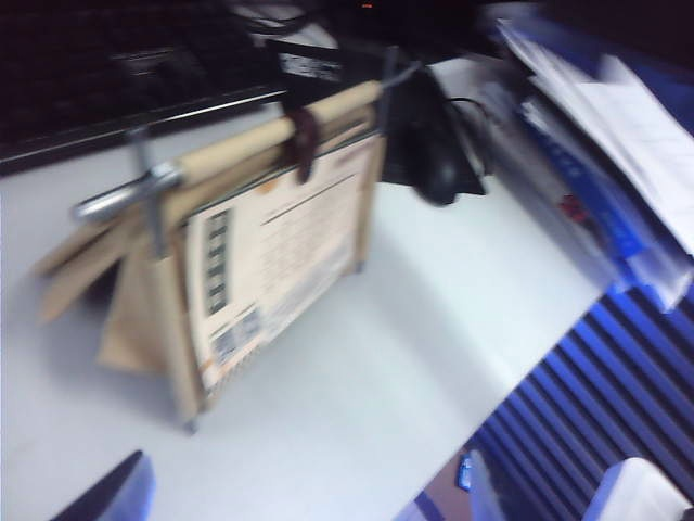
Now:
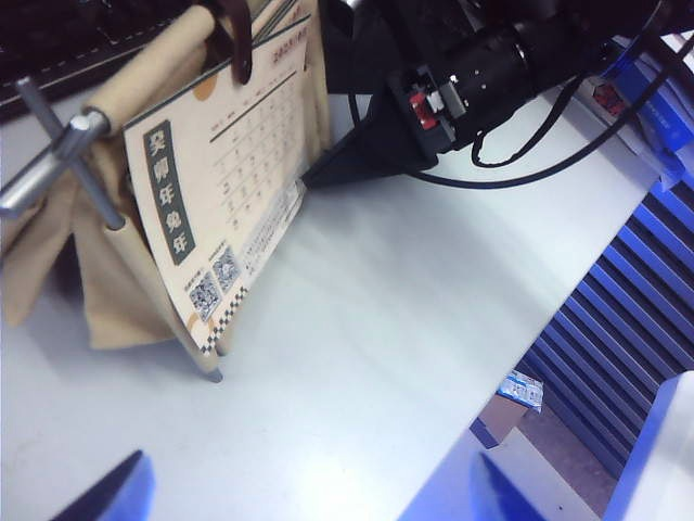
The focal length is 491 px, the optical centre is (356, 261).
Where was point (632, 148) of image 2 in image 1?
[589, 252]
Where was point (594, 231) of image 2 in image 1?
[553, 320]
